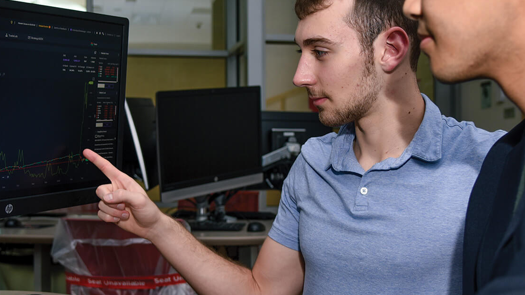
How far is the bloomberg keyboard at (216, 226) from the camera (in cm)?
259.8
